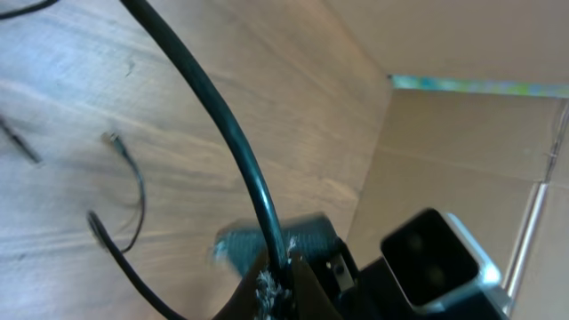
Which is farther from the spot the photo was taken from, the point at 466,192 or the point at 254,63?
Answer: Probably the point at 466,192.
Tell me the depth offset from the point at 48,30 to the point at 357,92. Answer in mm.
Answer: Just about 503 millimeters.
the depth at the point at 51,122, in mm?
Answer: 338 millimeters from the camera.
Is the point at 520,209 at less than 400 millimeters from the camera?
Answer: No
